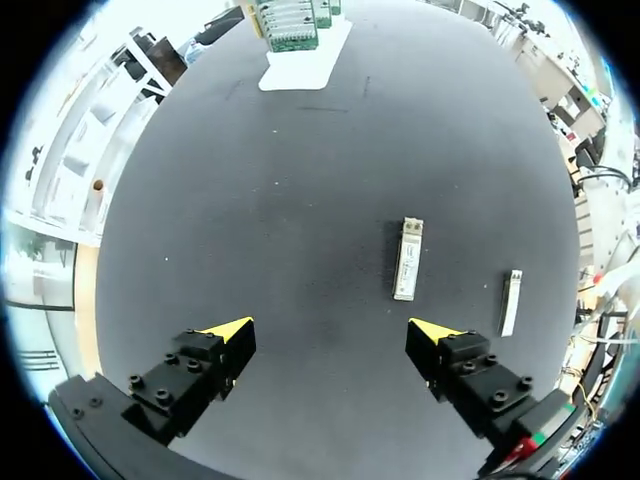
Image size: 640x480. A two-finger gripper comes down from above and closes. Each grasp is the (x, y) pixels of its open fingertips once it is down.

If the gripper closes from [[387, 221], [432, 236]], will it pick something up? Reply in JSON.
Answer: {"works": true}

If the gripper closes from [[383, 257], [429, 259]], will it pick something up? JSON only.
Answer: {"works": true}

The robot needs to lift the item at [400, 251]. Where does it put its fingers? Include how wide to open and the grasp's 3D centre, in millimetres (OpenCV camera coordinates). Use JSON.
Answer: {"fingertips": [[368, 256], [441, 258]], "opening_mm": 56, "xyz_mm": [55, 9, 142]}

